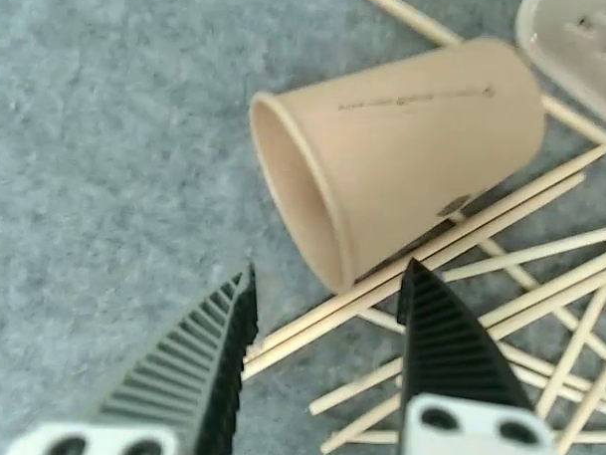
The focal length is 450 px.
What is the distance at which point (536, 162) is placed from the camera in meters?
0.205

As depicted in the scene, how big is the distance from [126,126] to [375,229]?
110 millimetres

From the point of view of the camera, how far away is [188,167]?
0.607 ft

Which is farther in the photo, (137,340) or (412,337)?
(137,340)

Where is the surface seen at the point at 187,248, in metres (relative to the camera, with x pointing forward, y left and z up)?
(0.190, 0.049, -0.009)

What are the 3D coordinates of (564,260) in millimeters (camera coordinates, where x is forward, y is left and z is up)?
(214, -124, -16)

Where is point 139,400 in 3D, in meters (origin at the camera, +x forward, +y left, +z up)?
(0.084, 0.030, -0.032)

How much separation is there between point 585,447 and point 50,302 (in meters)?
0.265

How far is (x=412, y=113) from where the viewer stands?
135 mm

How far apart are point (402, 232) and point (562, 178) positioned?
108mm

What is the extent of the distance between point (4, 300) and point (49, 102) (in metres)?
0.082

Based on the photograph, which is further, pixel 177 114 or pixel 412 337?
pixel 177 114

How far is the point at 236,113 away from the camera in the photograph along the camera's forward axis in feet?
0.604

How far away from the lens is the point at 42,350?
0.188 meters

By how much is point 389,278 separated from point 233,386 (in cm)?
11.2

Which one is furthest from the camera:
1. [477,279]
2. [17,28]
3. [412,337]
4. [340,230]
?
[477,279]

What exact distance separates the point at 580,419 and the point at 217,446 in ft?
0.694

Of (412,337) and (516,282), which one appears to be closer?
(412,337)

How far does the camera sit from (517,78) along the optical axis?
15.5 cm

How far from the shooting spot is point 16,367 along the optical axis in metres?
0.188

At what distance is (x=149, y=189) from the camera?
0.184 meters

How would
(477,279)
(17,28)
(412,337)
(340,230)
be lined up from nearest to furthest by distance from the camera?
(412,337), (340,230), (17,28), (477,279)

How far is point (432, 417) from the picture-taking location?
78mm
